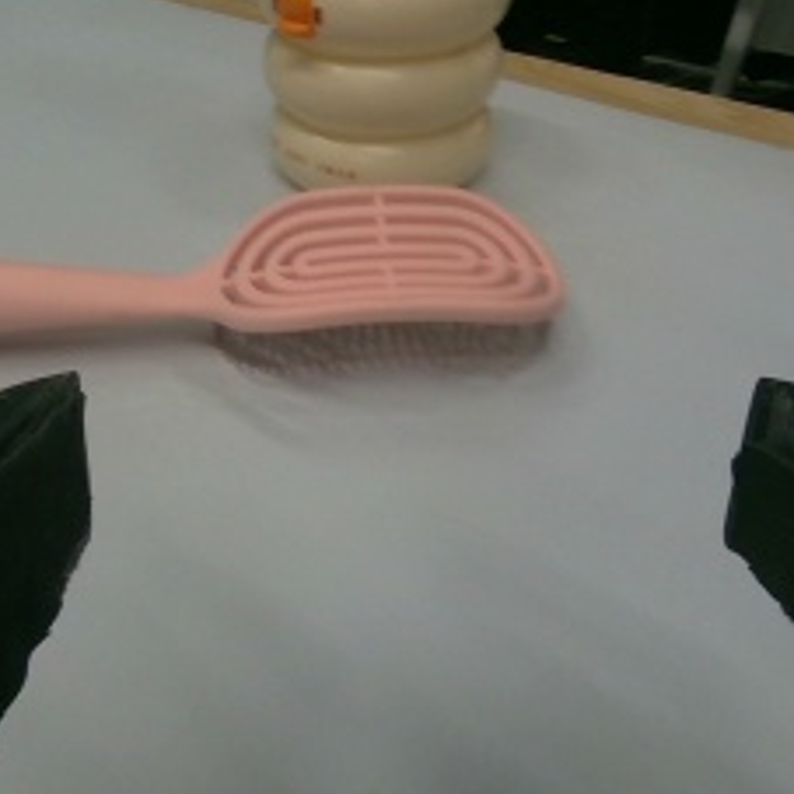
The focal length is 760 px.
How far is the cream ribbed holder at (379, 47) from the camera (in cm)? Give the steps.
True size ≈ 9.5 cm
Edge pixels: (267, 71), (498, 71)
Apparent size = 498 - 267 = 231 px
Distance = focal length × true size / apparent size = 760 × 9.5 / 231 = 31.3 cm
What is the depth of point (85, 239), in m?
0.322
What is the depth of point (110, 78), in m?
0.451
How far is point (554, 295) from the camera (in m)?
0.242
